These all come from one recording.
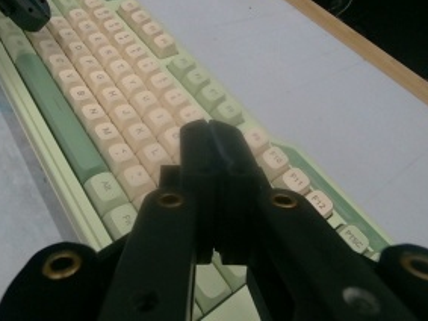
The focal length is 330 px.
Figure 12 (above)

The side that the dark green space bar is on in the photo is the left.
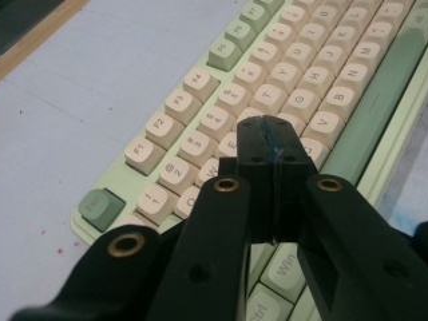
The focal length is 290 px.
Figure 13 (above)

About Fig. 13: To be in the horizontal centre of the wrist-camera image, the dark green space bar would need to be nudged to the left.
